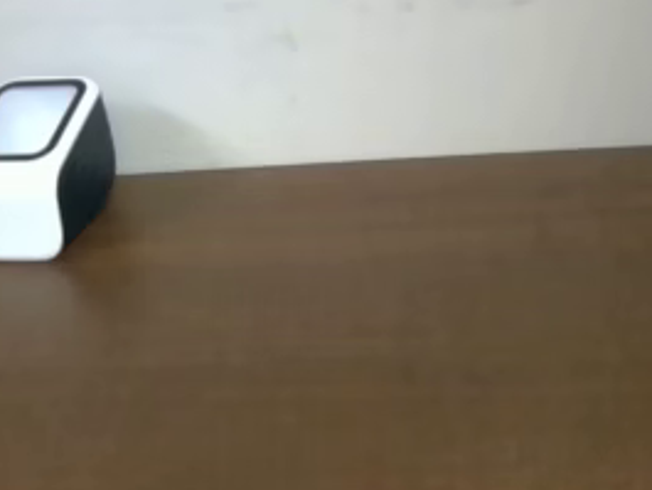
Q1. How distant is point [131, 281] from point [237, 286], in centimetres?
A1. Straight line: 7.0 cm.

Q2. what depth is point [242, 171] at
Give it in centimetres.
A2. Depth: 63.5 cm.

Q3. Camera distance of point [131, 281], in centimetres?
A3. 50.0 cm.

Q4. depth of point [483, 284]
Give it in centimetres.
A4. Close to 45.7 cm.

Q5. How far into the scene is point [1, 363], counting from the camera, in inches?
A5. That's 17.2 in.

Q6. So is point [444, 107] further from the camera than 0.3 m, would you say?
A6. Yes.

